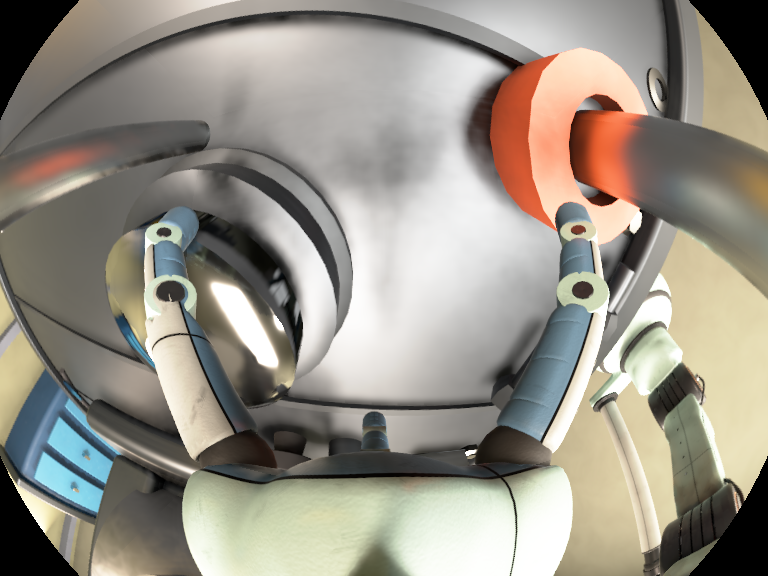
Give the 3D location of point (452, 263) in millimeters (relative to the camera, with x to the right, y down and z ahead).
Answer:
(58, -21, 207)

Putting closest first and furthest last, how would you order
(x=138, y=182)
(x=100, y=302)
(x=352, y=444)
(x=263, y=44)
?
(x=263, y=44), (x=138, y=182), (x=100, y=302), (x=352, y=444)

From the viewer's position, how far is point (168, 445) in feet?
1.185

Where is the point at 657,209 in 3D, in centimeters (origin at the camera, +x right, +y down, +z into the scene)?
(14.3, -4.1, 7.1)

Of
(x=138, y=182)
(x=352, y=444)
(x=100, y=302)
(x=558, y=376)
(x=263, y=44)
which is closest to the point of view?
(x=558, y=376)

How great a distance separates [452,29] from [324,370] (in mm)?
331

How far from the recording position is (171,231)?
2.83 inches

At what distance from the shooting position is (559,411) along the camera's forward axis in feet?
0.136

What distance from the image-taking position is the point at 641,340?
342mm

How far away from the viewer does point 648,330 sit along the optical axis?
338 mm

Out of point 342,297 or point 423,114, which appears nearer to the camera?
point 423,114

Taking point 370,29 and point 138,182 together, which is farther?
point 138,182

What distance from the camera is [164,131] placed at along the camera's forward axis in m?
0.066

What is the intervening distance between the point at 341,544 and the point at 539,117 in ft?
0.575

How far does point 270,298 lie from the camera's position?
0.387ft

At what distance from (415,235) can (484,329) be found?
134 mm

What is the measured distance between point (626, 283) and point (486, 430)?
368 millimetres

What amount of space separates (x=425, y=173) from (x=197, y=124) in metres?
0.151

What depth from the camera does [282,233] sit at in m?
0.133

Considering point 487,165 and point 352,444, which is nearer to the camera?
point 487,165

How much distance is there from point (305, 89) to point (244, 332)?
0.513 feet

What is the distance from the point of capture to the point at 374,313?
0.229 metres

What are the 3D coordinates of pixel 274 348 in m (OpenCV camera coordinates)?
(-0.059, 0.033, 0.125)
